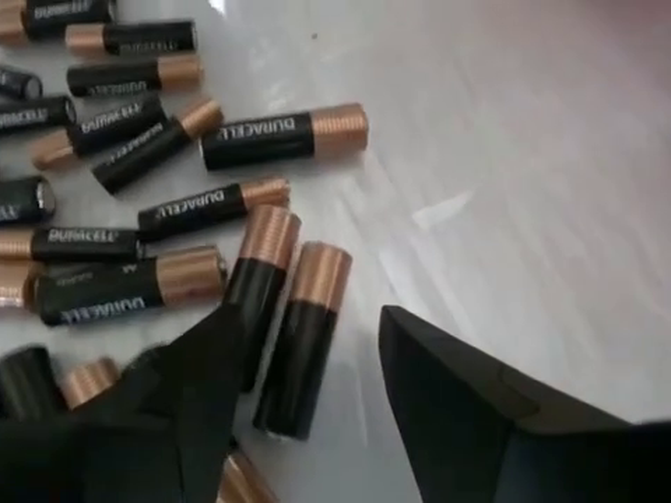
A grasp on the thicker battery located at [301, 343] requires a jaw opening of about 1.3 cm.
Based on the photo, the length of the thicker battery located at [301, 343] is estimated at 4.9 cm.
